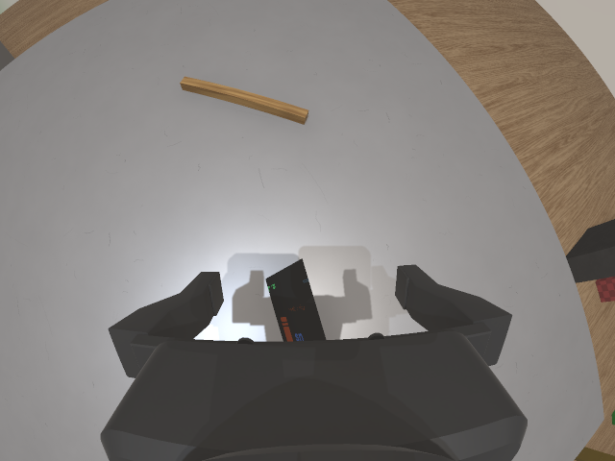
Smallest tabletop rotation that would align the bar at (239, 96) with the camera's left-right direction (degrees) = 20
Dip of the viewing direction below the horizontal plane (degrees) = 75
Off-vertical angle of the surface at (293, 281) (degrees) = 21
